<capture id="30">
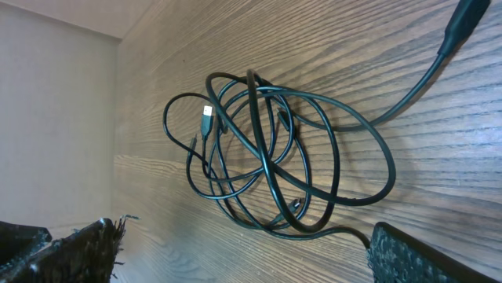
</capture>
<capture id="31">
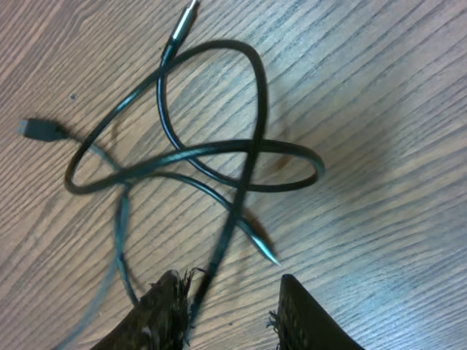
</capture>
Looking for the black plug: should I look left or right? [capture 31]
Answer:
Left.
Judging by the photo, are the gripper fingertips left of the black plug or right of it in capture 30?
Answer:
Left.
